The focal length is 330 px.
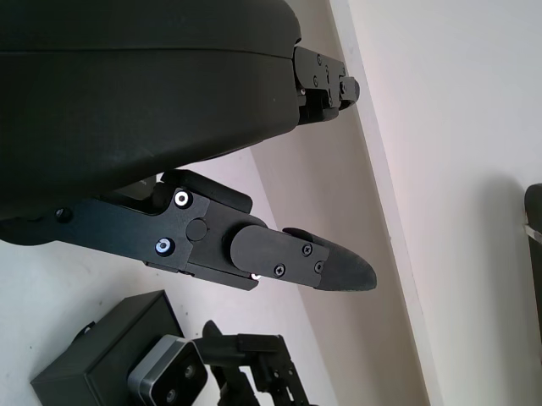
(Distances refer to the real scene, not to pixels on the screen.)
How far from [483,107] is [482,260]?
1.241 feet

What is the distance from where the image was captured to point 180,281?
369 mm

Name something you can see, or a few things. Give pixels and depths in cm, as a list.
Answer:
- box (97, 359): 19.7 cm

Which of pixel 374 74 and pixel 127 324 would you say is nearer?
pixel 127 324

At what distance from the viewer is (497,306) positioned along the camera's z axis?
2.920ft

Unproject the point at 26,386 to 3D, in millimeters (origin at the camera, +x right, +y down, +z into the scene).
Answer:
(-144, 109, 195)

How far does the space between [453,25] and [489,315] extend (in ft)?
2.417

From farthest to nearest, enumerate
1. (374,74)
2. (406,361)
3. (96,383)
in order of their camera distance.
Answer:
(406,361)
(374,74)
(96,383)

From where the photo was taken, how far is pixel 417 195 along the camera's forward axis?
730mm

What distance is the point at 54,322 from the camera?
0.715 ft

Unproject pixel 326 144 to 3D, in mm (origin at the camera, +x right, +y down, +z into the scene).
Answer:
(111, -113, 657)

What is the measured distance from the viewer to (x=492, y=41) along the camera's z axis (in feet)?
2.221

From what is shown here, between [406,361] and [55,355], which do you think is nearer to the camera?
[55,355]

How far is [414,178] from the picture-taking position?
71.6 cm

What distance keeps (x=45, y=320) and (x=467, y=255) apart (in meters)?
0.873

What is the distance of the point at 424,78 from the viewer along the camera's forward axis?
26.04 inches

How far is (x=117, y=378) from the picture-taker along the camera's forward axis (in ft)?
0.673

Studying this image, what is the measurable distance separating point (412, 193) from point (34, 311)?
0.697 metres
